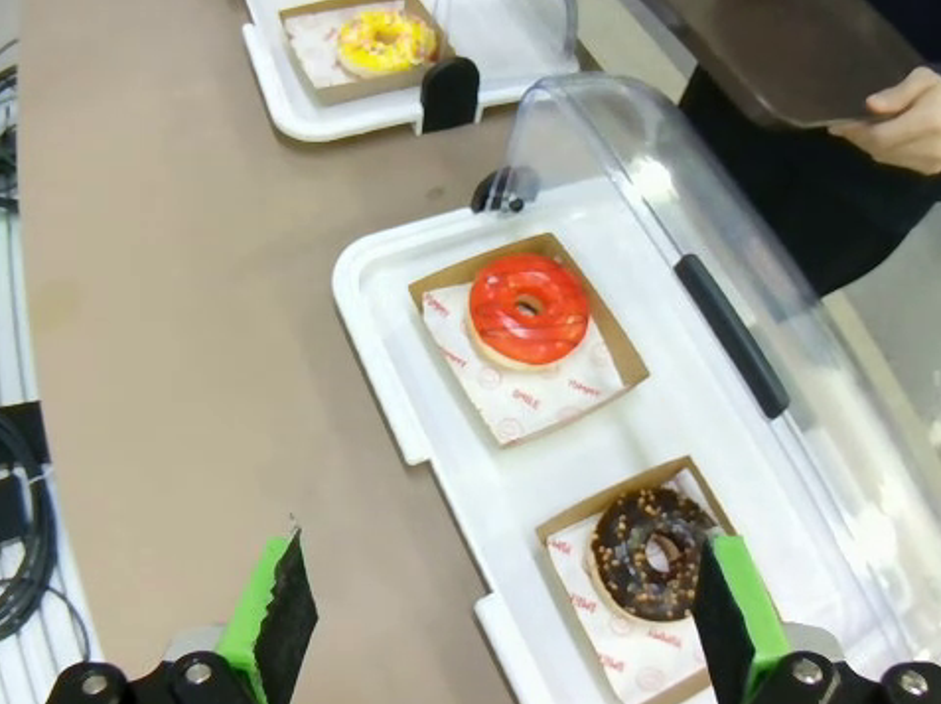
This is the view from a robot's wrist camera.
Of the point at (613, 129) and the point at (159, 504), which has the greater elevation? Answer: point at (613, 129)
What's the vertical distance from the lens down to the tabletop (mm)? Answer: 471
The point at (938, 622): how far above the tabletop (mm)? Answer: 171
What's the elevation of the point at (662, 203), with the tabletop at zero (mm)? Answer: 181
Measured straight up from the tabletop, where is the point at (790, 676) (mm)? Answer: 380
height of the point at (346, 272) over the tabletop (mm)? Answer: 28
